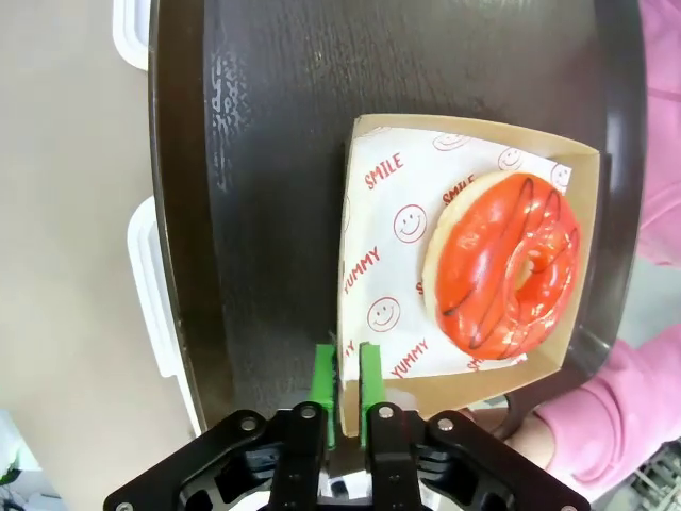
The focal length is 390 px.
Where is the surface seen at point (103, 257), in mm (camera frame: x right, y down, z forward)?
(-229, -7, 323)

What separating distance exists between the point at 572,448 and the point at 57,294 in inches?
18.69

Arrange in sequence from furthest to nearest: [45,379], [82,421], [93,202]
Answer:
[82,421], [45,379], [93,202]

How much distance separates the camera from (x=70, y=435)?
0.366m

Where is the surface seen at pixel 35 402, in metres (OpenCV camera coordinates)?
(-0.373, 0.170, 0.340)

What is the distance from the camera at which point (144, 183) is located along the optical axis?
0.315 meters

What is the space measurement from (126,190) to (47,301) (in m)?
0.152

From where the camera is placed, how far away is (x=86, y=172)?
0.964ft

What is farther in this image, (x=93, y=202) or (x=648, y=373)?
(x=93, y=202)

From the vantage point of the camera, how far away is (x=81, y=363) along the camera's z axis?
346 millimetres

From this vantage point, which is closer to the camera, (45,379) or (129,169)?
(129,169)

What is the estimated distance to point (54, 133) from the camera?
0.891 feet

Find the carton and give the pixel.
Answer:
(458, 125)

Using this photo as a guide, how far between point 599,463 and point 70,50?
565 millimetres

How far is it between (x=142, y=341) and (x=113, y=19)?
313 millimetres

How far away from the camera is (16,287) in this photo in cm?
29.9

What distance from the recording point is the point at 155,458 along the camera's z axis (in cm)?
40.9

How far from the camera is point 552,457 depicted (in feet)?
0.703
